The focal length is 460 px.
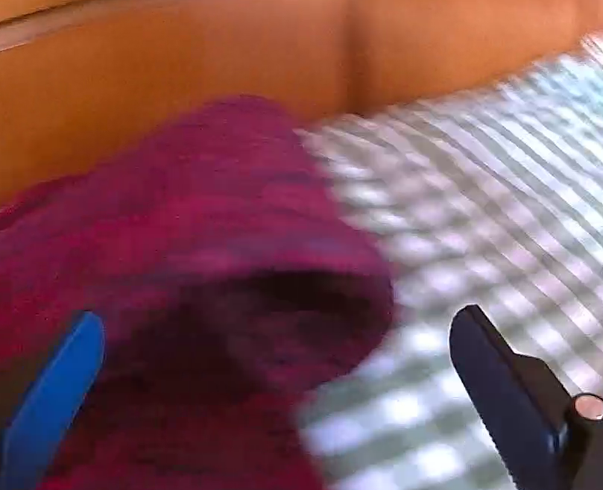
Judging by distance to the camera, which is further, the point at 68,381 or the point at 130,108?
the point at 130,108

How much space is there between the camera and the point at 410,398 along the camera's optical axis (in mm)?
184

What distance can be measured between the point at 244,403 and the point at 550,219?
238 millimetres

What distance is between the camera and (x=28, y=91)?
13.22 inches

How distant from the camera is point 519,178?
1.086 feet

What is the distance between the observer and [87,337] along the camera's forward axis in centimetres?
10.6

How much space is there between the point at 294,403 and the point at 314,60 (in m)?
0.339

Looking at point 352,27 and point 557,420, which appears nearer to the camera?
point 557,420

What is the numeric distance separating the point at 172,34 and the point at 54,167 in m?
0.163

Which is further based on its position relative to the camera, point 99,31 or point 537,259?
point 99,31

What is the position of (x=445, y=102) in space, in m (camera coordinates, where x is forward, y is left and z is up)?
(0.463, -0.154, 0.147)

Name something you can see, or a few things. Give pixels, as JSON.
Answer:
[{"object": "folded sleeve", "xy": [229, 227]}]

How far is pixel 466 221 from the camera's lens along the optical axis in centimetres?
29.0

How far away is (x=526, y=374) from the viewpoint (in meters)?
0.086

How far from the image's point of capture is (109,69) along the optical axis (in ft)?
1.165

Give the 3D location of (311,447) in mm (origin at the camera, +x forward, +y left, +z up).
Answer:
(167, -5, -77)

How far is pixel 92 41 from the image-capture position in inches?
13.21

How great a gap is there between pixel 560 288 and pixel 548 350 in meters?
0.051
